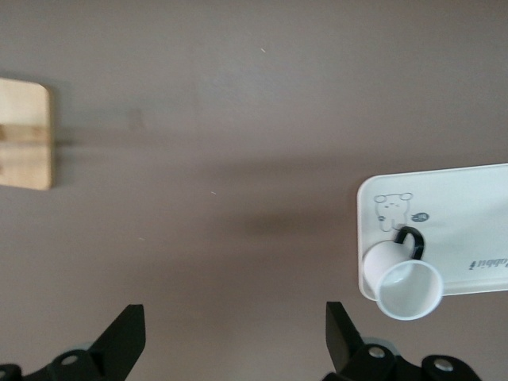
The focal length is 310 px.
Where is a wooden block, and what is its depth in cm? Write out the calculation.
Pixel: (25, 105)
Opposite edges: (26, 82), (26, 187)
Span in the image = 187 - 82 = 105 px
Actual span ≈ 16.1 cm
Distance = focal length * actual span / span in the image = 310 * 16.1 / 105 = 47.5 cm
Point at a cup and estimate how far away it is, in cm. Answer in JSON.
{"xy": [406, 285], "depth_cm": 49.6}
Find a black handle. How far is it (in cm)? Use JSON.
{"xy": [405, 230], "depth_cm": 48.8}
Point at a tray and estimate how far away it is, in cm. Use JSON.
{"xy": [457, 206], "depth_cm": 48.6}
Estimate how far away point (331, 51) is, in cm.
43.7
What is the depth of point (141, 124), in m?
0.47
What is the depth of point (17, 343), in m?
0.56
